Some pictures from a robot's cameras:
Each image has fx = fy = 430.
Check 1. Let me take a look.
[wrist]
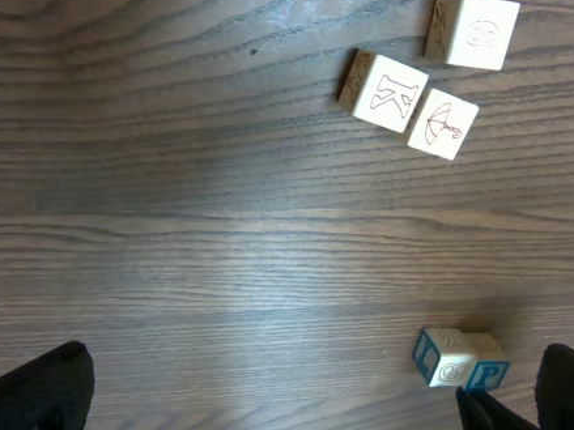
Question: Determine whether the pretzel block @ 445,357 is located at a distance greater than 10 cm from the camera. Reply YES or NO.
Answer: YES

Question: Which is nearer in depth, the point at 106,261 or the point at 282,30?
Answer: The point at 282,30

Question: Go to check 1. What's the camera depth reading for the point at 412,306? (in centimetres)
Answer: 30.1 cm

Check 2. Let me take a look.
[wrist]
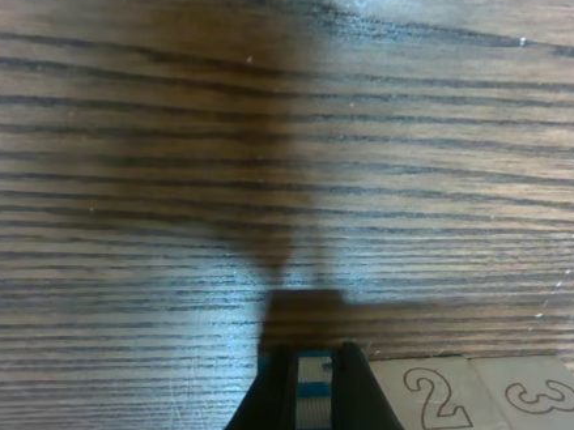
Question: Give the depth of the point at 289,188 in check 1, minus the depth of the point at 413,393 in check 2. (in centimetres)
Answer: 13.8 cm

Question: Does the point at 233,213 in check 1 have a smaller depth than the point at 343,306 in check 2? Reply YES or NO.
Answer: NO

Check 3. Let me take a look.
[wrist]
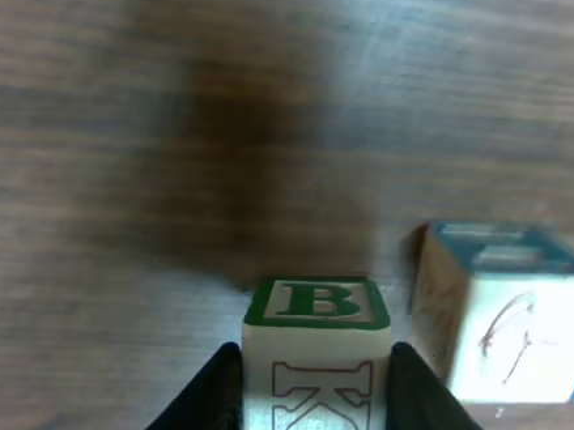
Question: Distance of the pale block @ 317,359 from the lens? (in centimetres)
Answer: 8.2 cm

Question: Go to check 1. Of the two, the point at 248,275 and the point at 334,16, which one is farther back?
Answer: The point at 248,275

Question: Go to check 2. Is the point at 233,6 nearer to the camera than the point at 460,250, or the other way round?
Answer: The point at 233,6

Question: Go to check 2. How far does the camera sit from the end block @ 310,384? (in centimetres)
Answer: 10.3 cm

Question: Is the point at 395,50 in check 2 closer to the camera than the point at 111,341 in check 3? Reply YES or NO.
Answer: YES

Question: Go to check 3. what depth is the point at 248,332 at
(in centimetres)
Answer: 8.3 cm

